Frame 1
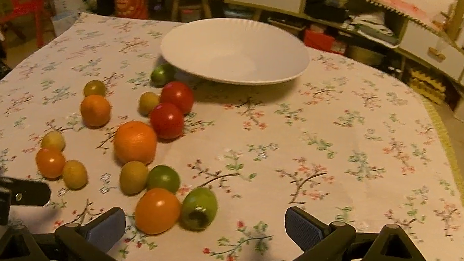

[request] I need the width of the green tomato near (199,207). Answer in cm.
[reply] 2.7 centimeters
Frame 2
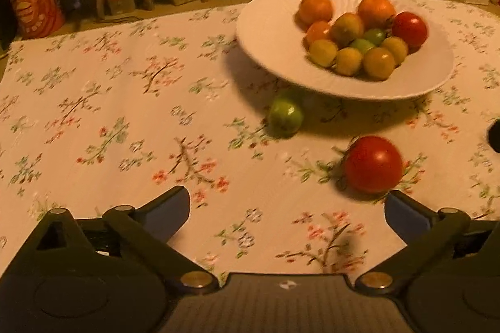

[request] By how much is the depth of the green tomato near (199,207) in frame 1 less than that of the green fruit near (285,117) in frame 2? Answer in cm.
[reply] 4.5 centimeters
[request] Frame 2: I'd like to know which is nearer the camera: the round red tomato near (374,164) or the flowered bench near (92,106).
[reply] the round red tomato
